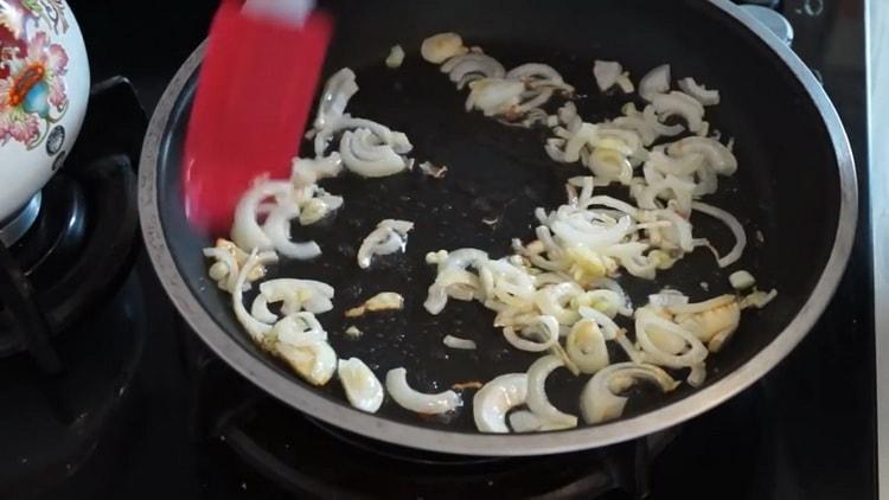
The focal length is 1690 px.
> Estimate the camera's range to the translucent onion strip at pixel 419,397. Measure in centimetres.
Close to 63 centimetres.
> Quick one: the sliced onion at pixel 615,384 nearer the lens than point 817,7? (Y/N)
Y
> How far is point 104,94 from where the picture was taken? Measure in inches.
Roughly 28 inches from the viewpoint.
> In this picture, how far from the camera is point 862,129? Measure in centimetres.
That's 73 centimetres.
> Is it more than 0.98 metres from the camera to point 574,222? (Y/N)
N
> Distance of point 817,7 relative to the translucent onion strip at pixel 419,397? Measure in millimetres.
About 280 millimetres.
